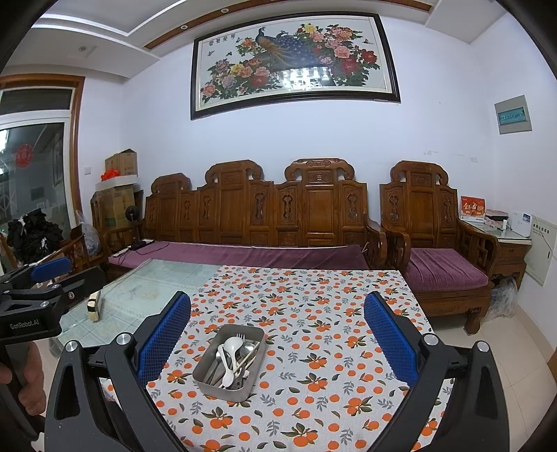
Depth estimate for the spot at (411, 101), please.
about 1204mm
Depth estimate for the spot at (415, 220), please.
about 1367mm
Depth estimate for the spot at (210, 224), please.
about 1773mm
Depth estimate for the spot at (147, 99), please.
about 1730mm
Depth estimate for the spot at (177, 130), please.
about 1753mm
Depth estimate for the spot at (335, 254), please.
about 1366mm
